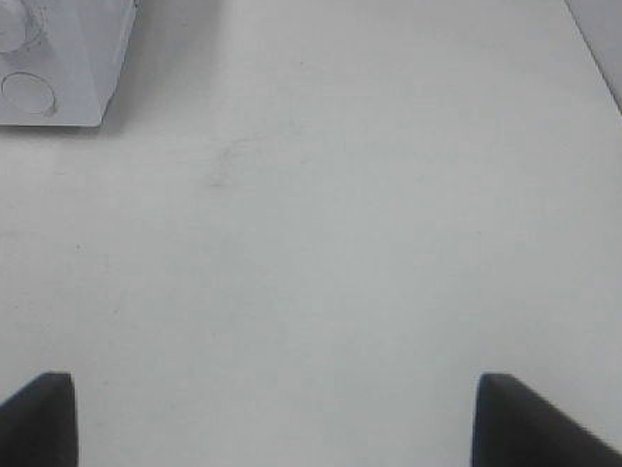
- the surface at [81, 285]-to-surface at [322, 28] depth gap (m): 0.20
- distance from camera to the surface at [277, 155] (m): 0.52
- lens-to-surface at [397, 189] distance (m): 0.51
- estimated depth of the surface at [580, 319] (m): 0.44
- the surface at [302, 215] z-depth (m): 0.49
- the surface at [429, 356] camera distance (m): 0.42
